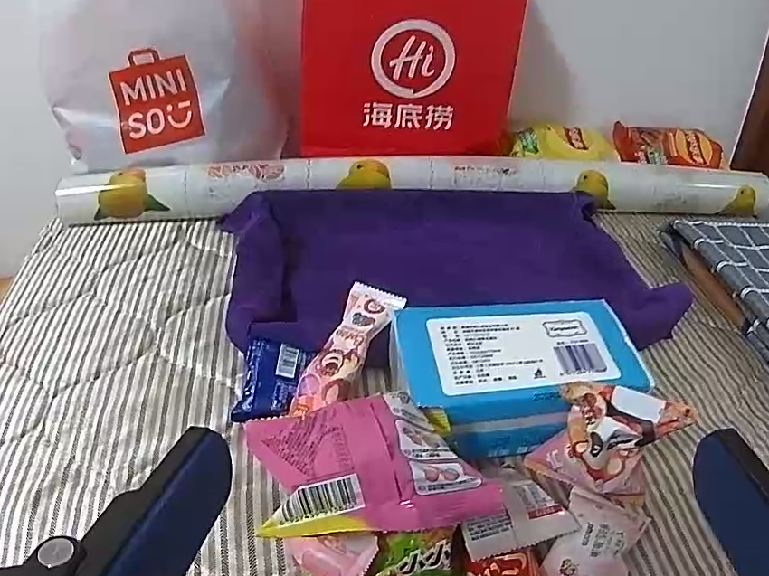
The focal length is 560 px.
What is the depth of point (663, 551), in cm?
29.6
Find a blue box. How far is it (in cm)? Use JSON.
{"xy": [495, 366], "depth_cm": 32.9}
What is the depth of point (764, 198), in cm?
68.5
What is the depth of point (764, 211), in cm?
69.6
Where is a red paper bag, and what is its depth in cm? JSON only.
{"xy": [409, 28], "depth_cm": 51.1}
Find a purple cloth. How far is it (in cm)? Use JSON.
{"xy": [434, 248], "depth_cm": 53.0}
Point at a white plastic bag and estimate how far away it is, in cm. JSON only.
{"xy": [143, 7], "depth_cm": 39.6}
